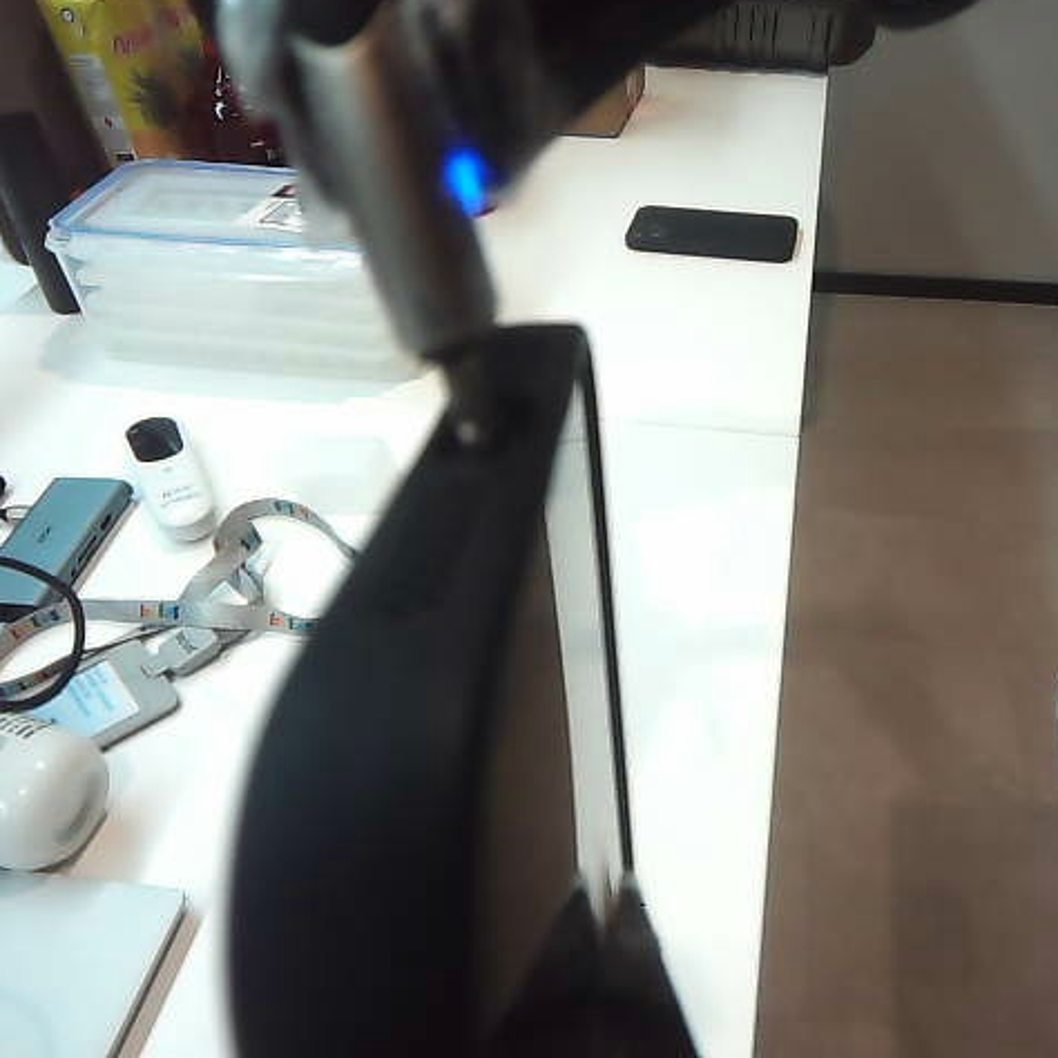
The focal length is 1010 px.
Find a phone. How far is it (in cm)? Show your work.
Location: (664, 231)
Edge pixels: (631, 227), (796, 240)
Size in the image = √((796 − 631)² + (240 − 227)²) = 166 px
True size ≈ 16.5 cm
Depth = focal length × true size / size in the image = 1010 × 16.5 / 166 = 100.4 cm
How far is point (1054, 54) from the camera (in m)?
2.066
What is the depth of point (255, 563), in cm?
66.0
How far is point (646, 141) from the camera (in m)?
1.203
